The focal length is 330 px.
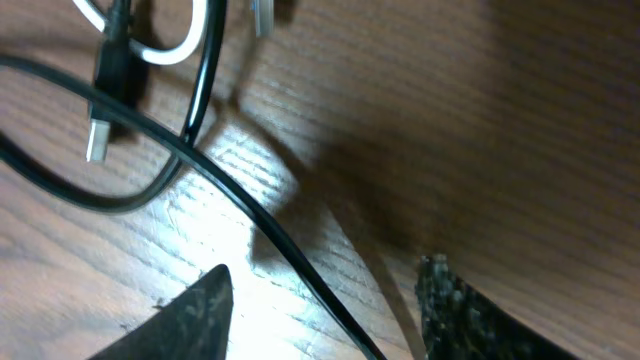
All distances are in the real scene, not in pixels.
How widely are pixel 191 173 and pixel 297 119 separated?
3.9 centimetres

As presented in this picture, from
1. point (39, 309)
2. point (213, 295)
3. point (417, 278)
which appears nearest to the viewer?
point (213, 295)

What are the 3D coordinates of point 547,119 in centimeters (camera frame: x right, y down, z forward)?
(6.3, -1.6, 8.7)

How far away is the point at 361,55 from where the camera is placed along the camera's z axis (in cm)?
9.0

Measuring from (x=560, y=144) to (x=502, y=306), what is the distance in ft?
0.17

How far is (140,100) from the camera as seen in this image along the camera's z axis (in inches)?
3.95

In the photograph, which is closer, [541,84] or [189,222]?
[541,84]

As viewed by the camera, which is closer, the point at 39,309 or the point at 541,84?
the point at 541,84

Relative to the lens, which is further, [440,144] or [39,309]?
[39,309]

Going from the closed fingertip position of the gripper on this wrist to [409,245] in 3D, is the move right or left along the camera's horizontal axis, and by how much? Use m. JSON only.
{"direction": "right", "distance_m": 0.029}

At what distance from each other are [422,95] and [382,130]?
0.047 feet

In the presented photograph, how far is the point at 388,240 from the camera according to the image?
0.10 metres

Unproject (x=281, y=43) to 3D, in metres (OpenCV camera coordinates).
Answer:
(-0.010, -0.038, 0.091)

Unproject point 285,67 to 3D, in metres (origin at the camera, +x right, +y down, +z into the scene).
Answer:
(-0.009, -0.032, 0.093)

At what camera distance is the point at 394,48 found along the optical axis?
0.09 m

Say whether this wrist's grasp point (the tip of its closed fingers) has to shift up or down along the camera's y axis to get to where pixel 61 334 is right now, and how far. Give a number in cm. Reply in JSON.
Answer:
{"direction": "down", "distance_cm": 2.7}

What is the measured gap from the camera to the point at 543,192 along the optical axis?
9.2cm

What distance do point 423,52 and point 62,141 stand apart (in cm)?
11.8

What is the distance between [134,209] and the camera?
0.11 meters

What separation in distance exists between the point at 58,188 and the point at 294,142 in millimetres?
85

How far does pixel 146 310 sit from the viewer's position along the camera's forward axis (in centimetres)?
11.9

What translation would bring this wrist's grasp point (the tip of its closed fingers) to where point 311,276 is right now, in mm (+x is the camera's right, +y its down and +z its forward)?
(-2, -4, 8)

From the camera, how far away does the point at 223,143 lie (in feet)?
0.33

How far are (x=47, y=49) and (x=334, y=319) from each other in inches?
4.94

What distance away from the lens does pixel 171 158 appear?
0.10m

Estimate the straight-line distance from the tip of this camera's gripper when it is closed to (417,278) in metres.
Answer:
0.03

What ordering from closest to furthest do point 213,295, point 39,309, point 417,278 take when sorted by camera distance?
point 213,295, point 417,278, point 39,309
